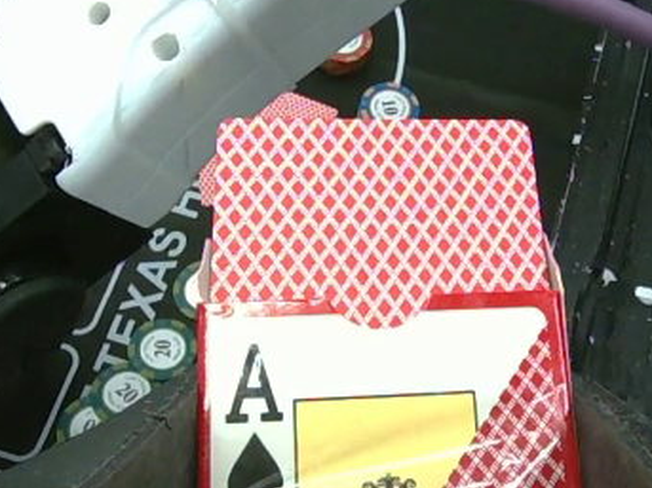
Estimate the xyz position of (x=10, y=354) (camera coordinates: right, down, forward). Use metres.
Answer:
(-0.100, 0.036, 0.245)

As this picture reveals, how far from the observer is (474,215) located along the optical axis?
0.140 meters

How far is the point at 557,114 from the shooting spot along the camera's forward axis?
1.743ft

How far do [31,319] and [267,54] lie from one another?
108 millimetres

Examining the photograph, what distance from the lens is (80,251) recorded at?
0.796 ft

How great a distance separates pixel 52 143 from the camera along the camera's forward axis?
0.213 meters

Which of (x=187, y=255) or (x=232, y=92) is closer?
(x=232, y=92)

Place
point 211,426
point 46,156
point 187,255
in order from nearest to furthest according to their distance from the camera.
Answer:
point 211,426 < point 46,156 < point 187,255

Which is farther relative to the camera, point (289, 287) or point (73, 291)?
point (73, 291)

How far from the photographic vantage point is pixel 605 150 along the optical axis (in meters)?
0.524

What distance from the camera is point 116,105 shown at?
21.2 centimetres

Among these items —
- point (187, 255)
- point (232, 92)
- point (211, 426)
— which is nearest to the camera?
point (211, 426)

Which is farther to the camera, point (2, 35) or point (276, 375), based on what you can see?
point (2, 35)

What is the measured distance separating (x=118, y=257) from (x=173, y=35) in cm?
8.1

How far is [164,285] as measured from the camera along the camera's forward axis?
0.475m

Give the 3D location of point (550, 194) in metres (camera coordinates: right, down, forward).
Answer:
(0.155, -0.034, 0.506)

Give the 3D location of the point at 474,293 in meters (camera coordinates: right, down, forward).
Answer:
(0.027, 0.009, 0.133)

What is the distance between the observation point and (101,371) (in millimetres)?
453

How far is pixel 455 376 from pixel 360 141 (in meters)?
0.051

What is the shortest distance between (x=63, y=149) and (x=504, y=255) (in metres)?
0.133

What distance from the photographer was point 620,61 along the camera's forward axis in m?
0.553

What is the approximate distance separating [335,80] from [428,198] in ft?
1.347

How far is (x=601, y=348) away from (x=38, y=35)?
37.8 cm
